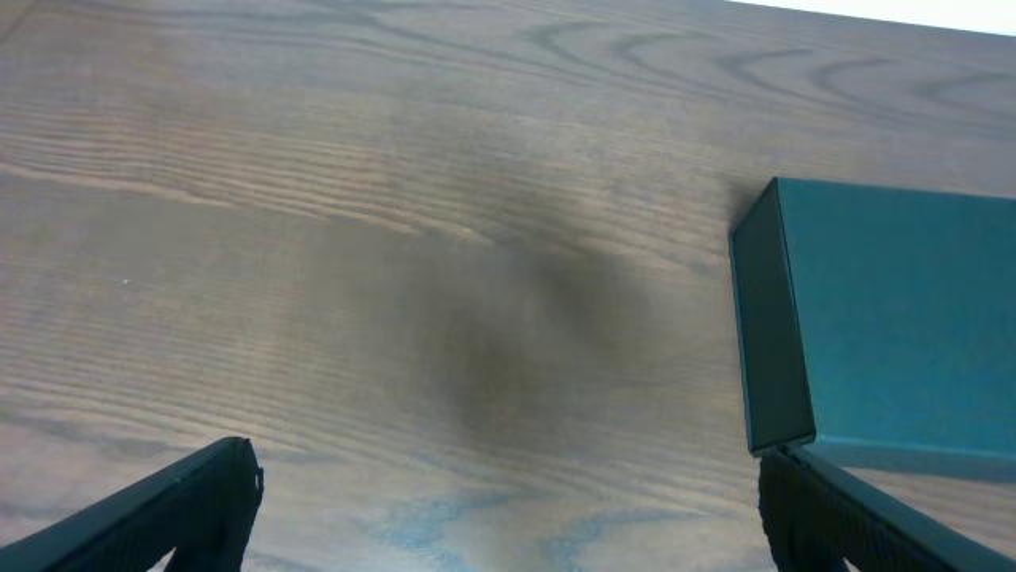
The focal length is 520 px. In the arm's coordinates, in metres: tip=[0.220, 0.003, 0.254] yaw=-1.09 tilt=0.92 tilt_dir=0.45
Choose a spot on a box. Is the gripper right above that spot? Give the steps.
Box: at (877, 267)
Where the gripper would land: (491, 520)
Gap right in the picture ≈ 0.242 m
Gap up in the picture ≈ 0.146 m
Picture right, in the arm's axes = (cos(yaw), sin(yaw)) = (cos(-1.09), sin(-1.09)) = (0.462, -0.887)
Picture up, in the arm's axes = (-sin(yaw), cos(yaw)) = (0.887, 0.462)
Move = gap right × picture right + gap up × picture up = 0.242 × (0.462, -0.887) + 0.146 × (0.887, 0.462) = (0.241, -0.147) m
Target = tip + move = (0.220, 0.003) + (0.241, -0.147) = (0.461, -0.144) m
Length of the move = √(0.241² + (-0.147)²) = 0.282 m
Lined up (within 0.02 m)? 0.282 ≥ 0.02, so no
